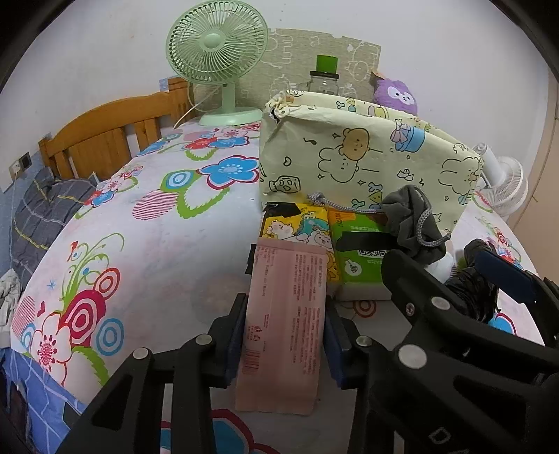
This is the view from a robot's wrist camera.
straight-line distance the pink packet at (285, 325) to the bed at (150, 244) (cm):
14
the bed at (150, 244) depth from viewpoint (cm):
16
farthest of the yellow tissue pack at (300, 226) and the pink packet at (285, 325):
yellow tissue pack
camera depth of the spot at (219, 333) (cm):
8
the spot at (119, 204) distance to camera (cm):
21
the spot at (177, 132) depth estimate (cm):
42
